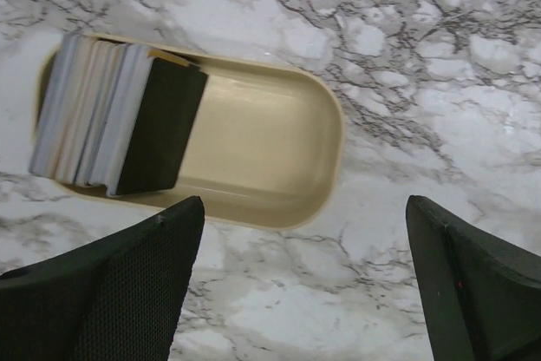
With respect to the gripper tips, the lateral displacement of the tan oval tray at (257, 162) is 40 mm left.
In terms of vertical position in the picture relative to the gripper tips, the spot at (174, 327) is further down.
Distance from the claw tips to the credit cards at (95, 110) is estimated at 145 mm.
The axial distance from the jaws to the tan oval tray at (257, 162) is 91 mm.
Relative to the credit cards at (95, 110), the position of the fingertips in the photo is lower.
